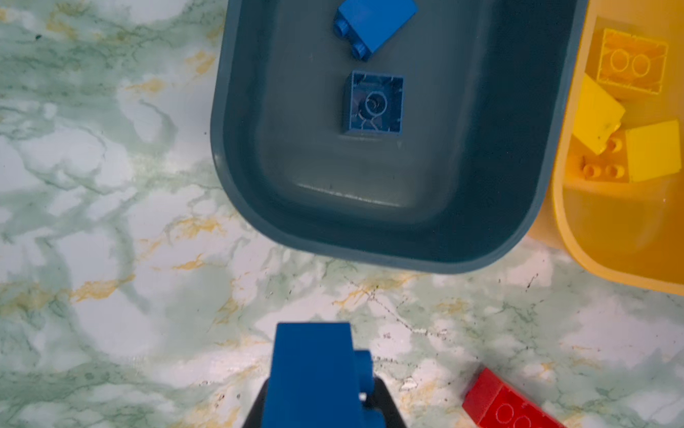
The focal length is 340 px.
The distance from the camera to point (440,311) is 0.250m.
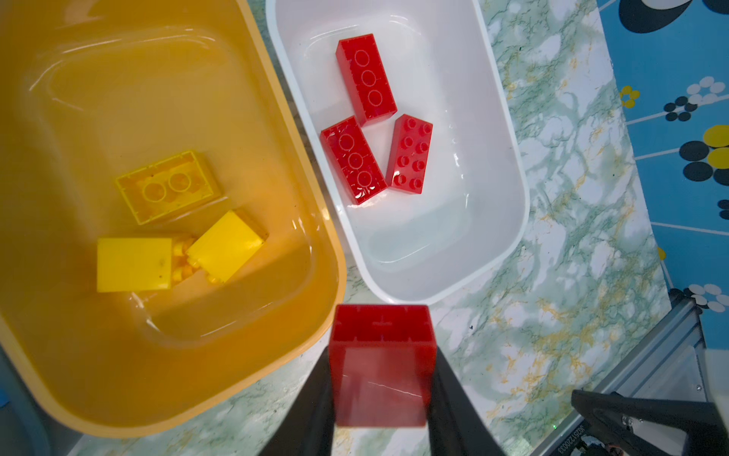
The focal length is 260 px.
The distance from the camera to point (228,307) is 0.205m.
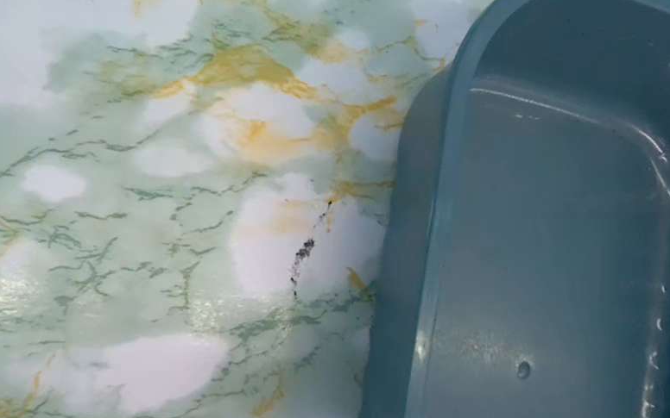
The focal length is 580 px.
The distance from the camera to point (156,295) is 0.195m.
